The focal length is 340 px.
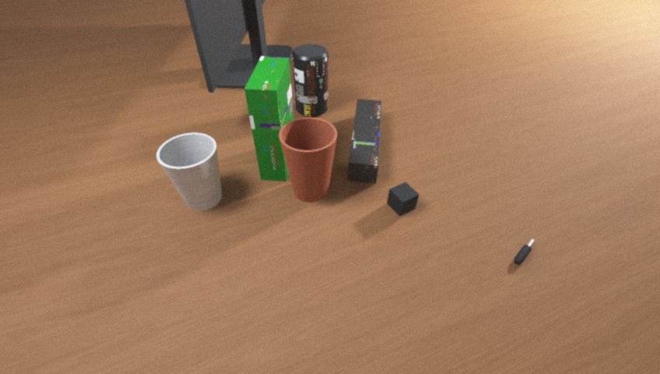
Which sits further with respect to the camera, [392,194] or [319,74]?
[319,74]

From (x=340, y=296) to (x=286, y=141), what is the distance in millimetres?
222

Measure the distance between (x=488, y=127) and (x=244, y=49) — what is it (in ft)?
2.031

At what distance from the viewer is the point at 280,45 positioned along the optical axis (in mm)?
909

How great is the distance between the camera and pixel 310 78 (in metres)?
0.625

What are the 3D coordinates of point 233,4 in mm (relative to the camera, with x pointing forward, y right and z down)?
(654, -184, -346)

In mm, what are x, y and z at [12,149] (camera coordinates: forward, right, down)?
(606, -558, -65)

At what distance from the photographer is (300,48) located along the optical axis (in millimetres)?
627

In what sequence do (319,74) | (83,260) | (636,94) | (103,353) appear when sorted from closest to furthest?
(103,353) → (83,260) → (319,74) → (636,94)

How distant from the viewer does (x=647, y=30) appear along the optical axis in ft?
3.385

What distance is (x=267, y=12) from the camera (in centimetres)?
112.1

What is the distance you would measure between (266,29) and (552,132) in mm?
790

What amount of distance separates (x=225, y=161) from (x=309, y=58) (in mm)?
230

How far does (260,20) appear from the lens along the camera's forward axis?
0.761 metres

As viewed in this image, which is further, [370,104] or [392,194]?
[370,104]

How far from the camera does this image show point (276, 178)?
55.0cm

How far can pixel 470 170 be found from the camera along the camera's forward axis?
578mm
